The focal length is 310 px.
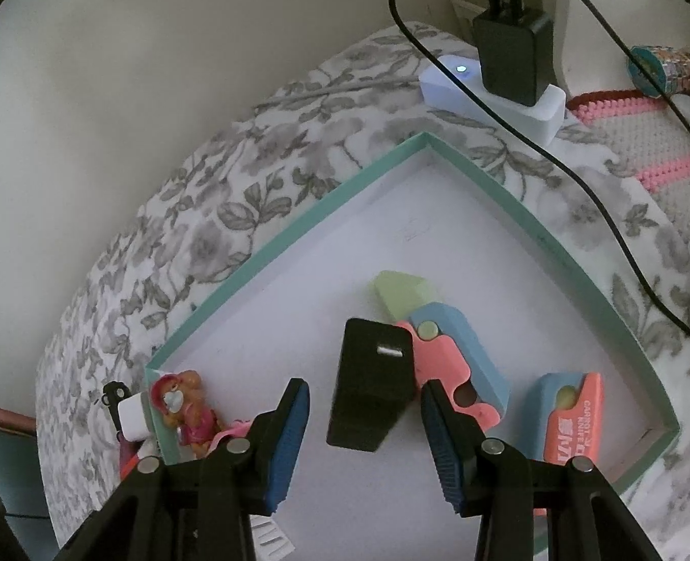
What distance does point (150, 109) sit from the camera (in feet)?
1.09

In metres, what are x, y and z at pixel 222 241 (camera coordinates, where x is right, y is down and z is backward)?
(-0.110, -0.036, -0.267)

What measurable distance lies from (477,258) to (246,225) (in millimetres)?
190

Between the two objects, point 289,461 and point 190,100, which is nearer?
point 289,461

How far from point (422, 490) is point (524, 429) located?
6.1cm

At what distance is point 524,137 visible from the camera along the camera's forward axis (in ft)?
0.52

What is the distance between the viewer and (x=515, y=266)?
0.506 feet

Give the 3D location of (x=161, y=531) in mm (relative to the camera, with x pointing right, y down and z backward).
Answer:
(-44, 57, -46)

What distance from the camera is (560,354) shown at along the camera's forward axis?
0.13 m

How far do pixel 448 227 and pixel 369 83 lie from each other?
197 millimetres

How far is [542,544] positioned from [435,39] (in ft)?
1.45

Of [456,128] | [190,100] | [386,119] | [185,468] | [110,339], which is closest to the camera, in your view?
[185,468]

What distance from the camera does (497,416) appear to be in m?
0.12

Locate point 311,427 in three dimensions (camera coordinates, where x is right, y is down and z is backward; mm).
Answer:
(-20, 86, -170)

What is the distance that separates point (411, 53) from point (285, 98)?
0.503 feet

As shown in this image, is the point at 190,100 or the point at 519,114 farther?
the point at 190,100

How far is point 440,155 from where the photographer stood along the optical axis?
0.18 meters

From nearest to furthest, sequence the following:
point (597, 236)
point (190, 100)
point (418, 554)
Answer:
point (418, 554), point (597, 236), point (190, 100)

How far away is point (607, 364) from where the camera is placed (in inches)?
4.46

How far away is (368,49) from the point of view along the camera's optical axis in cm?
30.6

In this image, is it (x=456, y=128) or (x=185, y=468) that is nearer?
(x=185, y=468)

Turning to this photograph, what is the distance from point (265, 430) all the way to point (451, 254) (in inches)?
5.39

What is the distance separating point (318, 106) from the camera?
29.0 cm
